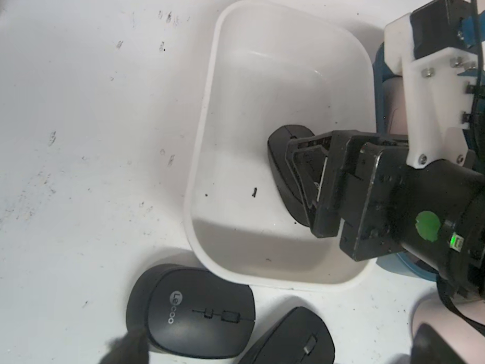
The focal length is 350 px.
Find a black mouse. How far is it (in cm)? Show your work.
Location: (195, 313)
Edge pixels: (129, 299), (253, 325)
Apparent size = √((253 − 129)² + (325 − 299)²) = 127 px
True size ≈ 9.7 cm
Depth = focal length × true size ÷ apparent size = 350 × 9.7 ÷ 127 = 26.7 cm
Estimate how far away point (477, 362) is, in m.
0.317
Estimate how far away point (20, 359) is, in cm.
24.2
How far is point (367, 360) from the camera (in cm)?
31.6
